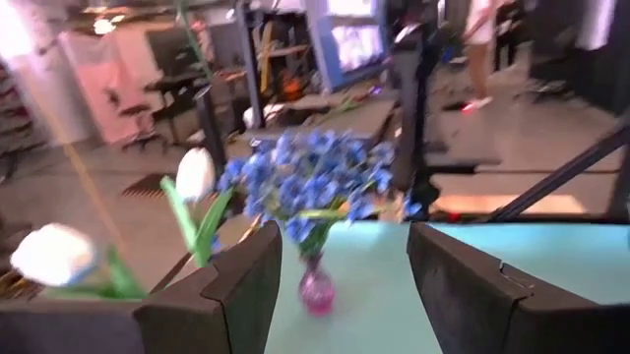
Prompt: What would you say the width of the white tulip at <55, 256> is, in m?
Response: 0.048

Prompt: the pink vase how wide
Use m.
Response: 0.054

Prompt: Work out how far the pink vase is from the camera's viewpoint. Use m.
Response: 0.506

